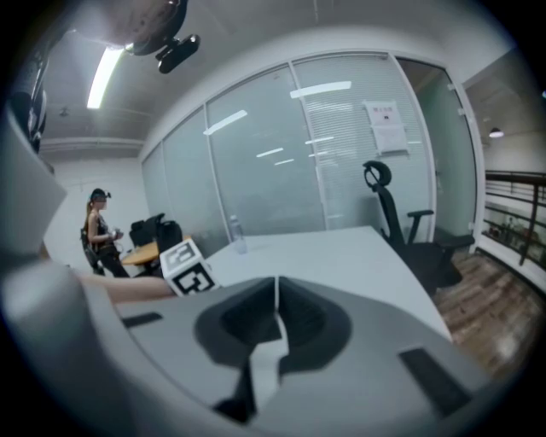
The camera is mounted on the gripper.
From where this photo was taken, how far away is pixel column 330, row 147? It's 95 cm away.
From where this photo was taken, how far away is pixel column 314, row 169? It's 103 cm away.
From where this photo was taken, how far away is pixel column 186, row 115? It's 130 cm away.
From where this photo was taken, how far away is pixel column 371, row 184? It's 69 cm away.
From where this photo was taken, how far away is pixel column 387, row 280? It's 30 cm away.
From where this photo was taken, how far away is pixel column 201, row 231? It's 164 cm away.
